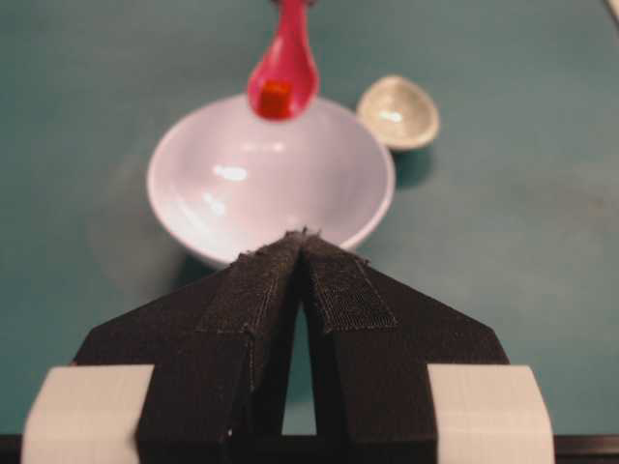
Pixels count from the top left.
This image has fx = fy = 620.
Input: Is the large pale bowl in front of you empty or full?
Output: It looks empty
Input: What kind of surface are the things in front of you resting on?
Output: A flat, dark teal-green surface
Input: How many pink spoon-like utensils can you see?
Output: You can see one pink spoon-like utensil.
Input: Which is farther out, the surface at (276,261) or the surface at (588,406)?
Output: The surface at (588,406).
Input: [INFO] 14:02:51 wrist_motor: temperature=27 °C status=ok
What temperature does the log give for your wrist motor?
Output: The log gives the wrist motor temperature as 27 °C.
